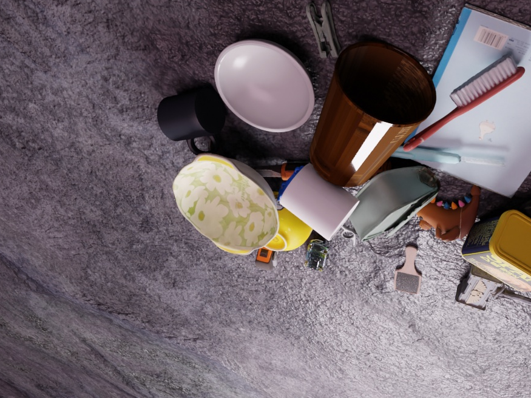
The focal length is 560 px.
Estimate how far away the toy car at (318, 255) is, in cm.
105.5
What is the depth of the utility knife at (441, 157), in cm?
79.3
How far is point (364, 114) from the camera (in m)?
0.678
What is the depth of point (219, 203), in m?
0.896
